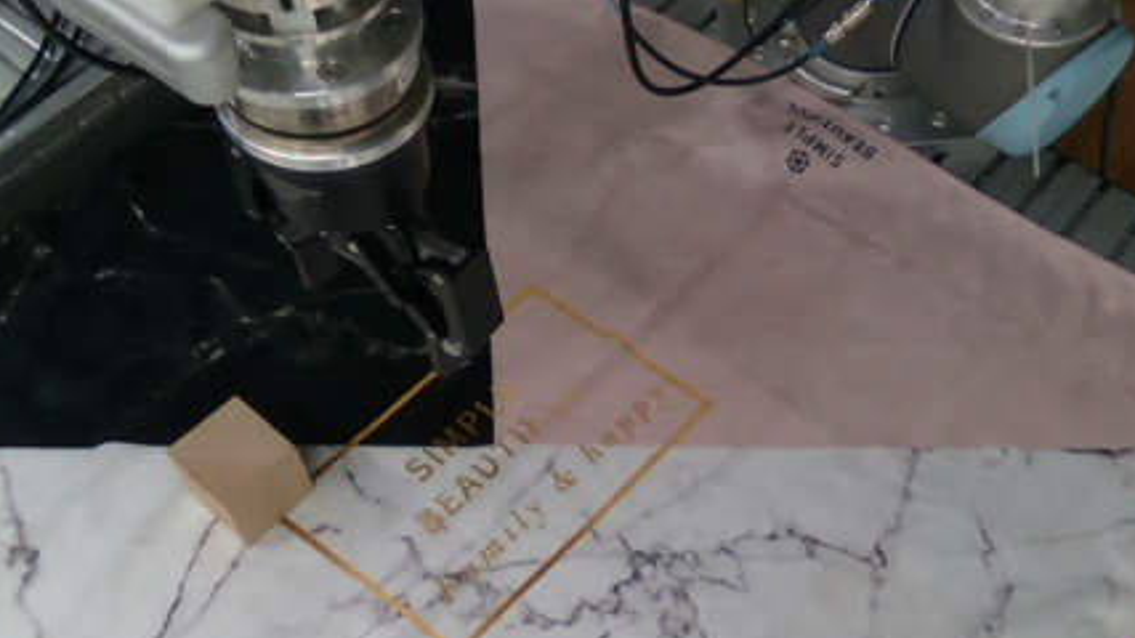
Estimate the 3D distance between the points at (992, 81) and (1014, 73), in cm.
1.7
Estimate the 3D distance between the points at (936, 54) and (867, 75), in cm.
10.2
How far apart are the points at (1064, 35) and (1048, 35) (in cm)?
1.1
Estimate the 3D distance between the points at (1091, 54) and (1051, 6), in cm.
5.6
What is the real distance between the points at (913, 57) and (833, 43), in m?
0.09
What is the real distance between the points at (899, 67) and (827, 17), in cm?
7.4
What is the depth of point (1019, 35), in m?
0.82
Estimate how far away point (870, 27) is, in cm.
93.2
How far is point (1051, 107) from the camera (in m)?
0.85
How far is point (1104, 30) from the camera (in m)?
0.83
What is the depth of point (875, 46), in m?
0.94
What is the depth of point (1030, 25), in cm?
82.0
